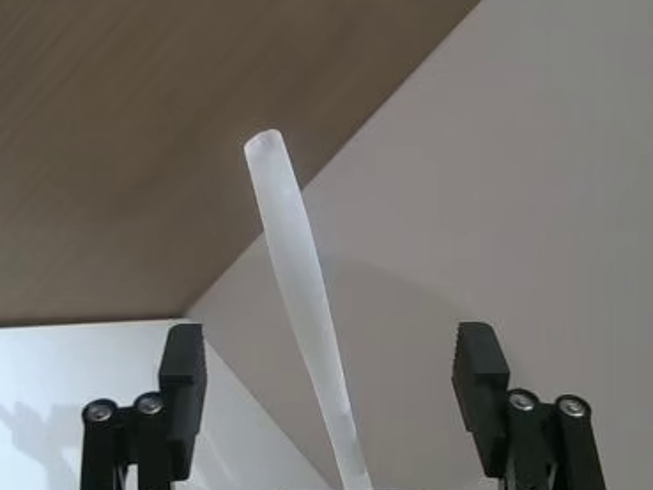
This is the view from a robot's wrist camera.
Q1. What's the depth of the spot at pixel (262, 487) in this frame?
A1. approximately 65.3 cm

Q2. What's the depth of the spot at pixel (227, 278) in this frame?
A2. approximately 80.9 cm

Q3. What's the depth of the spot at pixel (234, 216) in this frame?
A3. approximately 70.2 cm

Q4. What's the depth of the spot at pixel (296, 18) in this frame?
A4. approximately 50.1 cm

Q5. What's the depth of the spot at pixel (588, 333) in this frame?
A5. approximately 67.2 cm

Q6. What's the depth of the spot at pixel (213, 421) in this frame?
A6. approximately 67.9 cm

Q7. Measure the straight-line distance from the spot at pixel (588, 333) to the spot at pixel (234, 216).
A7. approximately 36.1 cm

